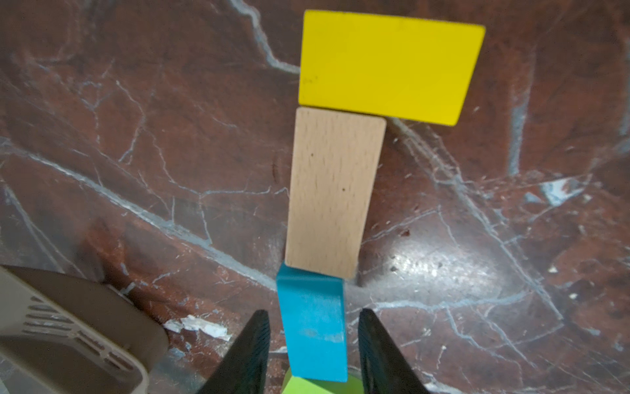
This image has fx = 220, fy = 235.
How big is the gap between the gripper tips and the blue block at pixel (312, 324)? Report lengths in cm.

0.6 centimeters

